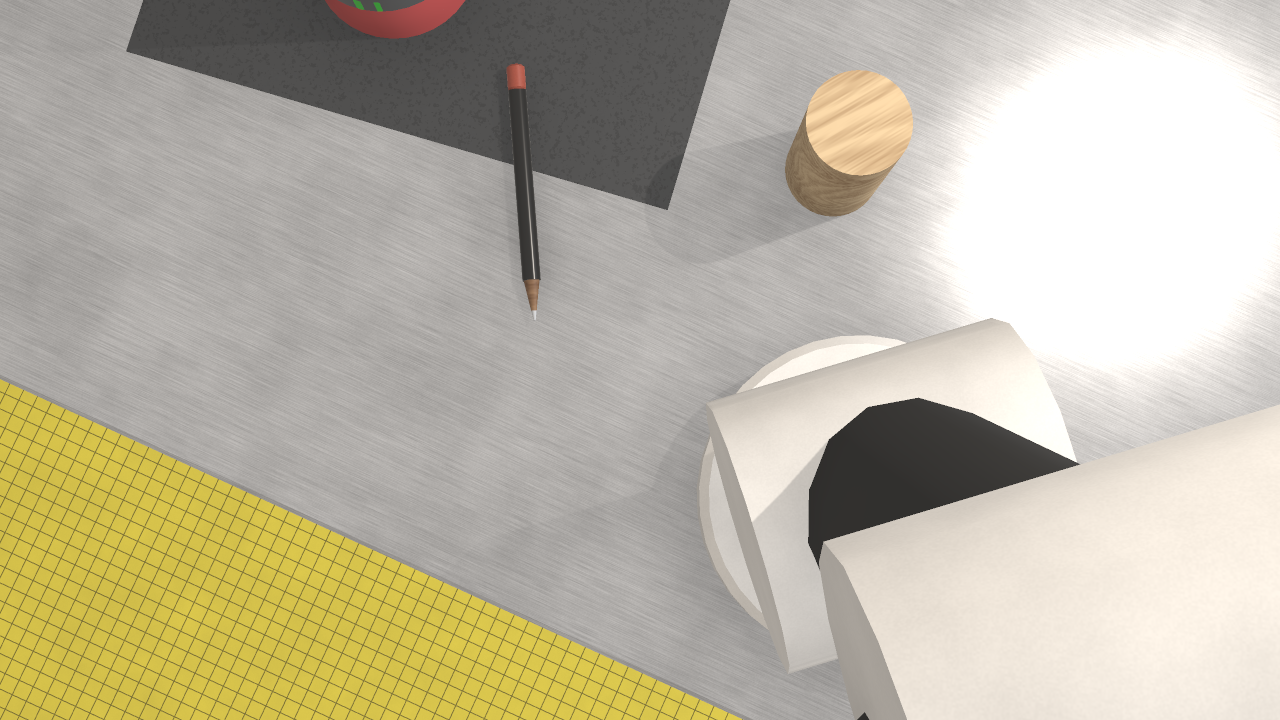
* **the cylinder at (x=848, y=142) → the pen at (x=524, y=183) length:** 0.16 m
* **the cylinder at (x=848, y=142) width (real):** 0.04 m
* **estimated depth of the cylinder at (x=848, y=142):** 0.65 m
